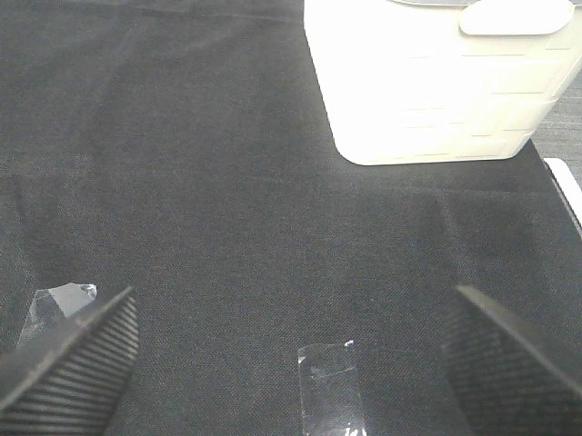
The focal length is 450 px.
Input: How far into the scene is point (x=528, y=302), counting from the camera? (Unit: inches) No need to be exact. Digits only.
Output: 16
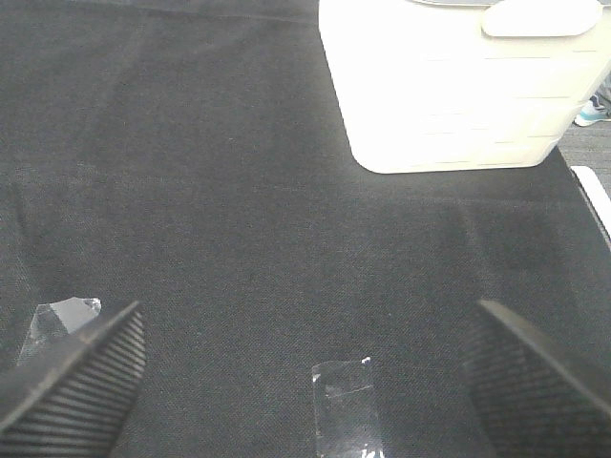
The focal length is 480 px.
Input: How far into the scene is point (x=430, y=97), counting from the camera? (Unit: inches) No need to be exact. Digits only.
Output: 16
